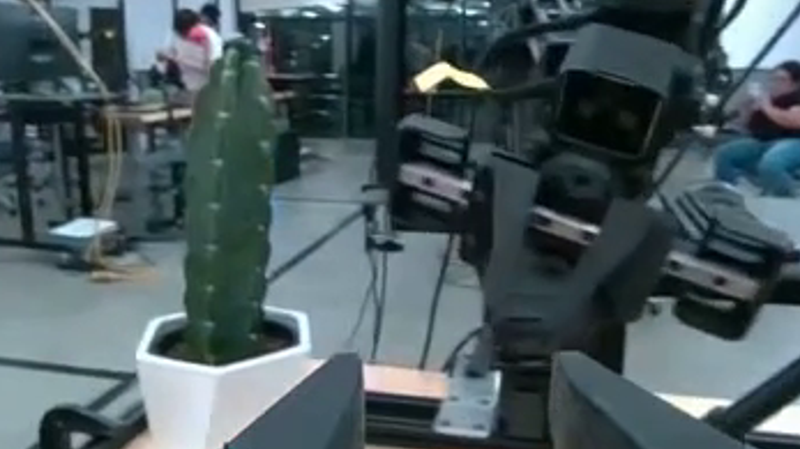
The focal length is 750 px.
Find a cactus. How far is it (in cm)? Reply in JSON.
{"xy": [229, 139], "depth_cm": 55.4}
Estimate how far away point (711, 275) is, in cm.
33.4
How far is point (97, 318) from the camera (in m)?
3.831
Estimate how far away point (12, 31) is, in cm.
455.4
